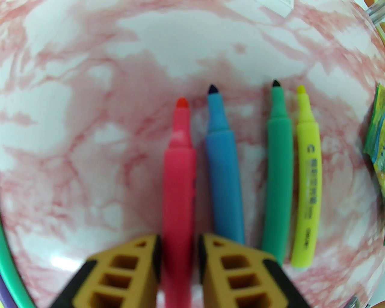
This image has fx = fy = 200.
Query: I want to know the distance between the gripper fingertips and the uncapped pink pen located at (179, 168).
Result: 39 millimeters
